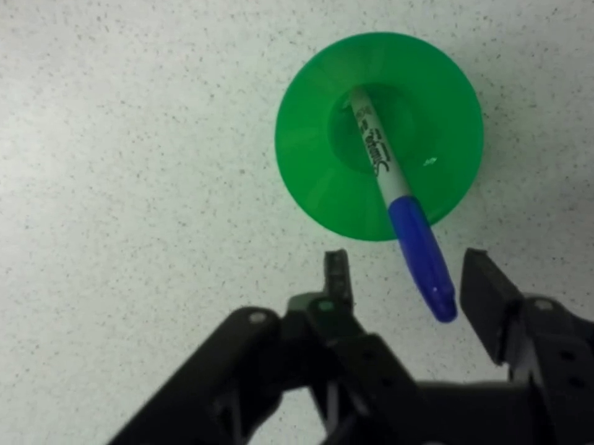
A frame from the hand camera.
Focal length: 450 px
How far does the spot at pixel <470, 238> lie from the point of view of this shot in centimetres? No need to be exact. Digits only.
25

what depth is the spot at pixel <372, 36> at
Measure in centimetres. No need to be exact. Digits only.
16

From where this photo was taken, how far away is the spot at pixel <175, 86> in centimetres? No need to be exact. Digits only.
26

